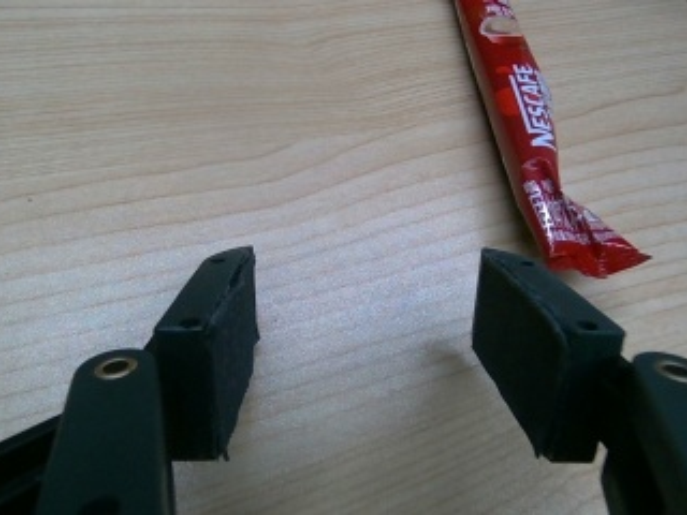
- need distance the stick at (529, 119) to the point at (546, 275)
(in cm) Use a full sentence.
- distance from the stick at (529, 119) to the point at (546, 275) is roughly 7.0 centimeters
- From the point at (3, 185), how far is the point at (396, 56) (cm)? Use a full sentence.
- The segment joining the point at (3, 185) and the point at (396, 56) has a length of 13.3 centimeters.
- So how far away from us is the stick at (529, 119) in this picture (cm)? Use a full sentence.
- The camera is separated from the stick at (529, 119) by 13.5 centimeters.
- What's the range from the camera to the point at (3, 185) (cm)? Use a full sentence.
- In camera coordinates, the point at (3, 185) has a depth of 11.8 centimeters.
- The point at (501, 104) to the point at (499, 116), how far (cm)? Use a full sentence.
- As the crow flies, the point at (501, 104) to the point at (499, 116) is 0.4 centimeters.
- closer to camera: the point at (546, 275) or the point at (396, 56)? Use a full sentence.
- When the point at (546, 275) and the point at (396, 56) are compared by distance to the camera, the closer is the point at (546, 275).
